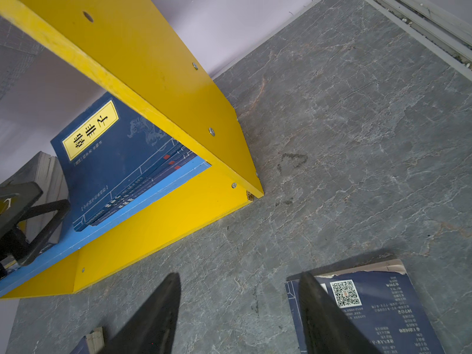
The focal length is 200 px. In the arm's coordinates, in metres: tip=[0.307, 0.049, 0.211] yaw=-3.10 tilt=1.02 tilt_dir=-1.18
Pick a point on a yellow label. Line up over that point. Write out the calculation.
Yellow label: at (83, 137)
Spot straight below the gripper: (314, 278)
Gap right in the picture ≈ -0.230 m
Gap up in the picture ≈ 0.159 m
Picture right, in the arm's axes = (cos(yaw), sin(yaw)) = (cos(-3.10), sin(-3.10)) = (-0.999, -0.042)
Picture up, in the arm's axes = (-sin(yaw), cos(yaw)) = (0.042, -0.999)
Move = gap right × picture right + gap up × picture up = -0.230 × (-0.999, -0.042) + 0.159 × (0.042, -0.999) = (0.236, -0.149) m
Goal = tip + move = (0.307, 0.049) + (0.236, -0.149) = (0.543, -0.100) m
Distance to move = √(0.236² + (-0.149)²) = 0.279 m
Already lined up (within 0.02 m)? 0.279 ≥ 0.02, so no
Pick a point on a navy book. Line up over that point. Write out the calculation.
Navy book: at (112, 148)
Spot straight below the gripper: (314, 278)
Gap right in the picture ≈ -0.178 m
Gap up in the picture ≈ 0.134 m
Picture right, in the arm's axes = (cos(yaw), sin(yaw)) = (cos(-3.10), sin(-3.10)) = (-0.999, -0.042)
Picture up, in the arm's axes = (-sin(yaw), cos(yaw)) = (0.042, -0.999)
Move = gap right × picture right + gap up × picture up = -0.178 × (-0.999, -0.042) + 0.134 × (0.042, -0.999) = (0.183, -0.126) m
Goal = tip + move = (0.307, 0.049) + (0.183, -0.126) = (0.490, -0.077) m
Distance to move = √(0.183² + (-0.126)²) = 0.222 m
Already lined up (within 0.02 m)? 0.222 ≥ 0.02, so no
